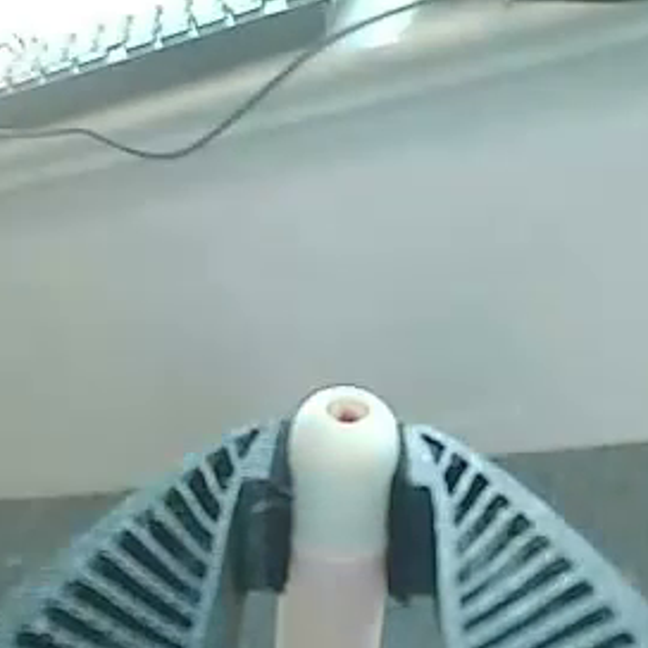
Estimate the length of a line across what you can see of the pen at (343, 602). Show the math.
Real size ≈ 1.2 cm
Endpoints: (282, 597), (384, 606)
Size in the image = √((384 − 282)² + (606 − 597)²) = 102 px
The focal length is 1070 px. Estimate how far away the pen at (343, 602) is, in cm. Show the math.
Depth = focal length × real size ÷ size in the image = 1070 × 1.2 ÷ 102 = 12.6 cm
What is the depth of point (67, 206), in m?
0.607
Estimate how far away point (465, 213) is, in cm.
55.2
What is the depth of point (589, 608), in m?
0.096
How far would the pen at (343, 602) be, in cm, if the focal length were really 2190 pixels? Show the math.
Depth = focal length × real size ÷ size in the image = 2190 × 1.2 ÷ 102 = 25.8 cm
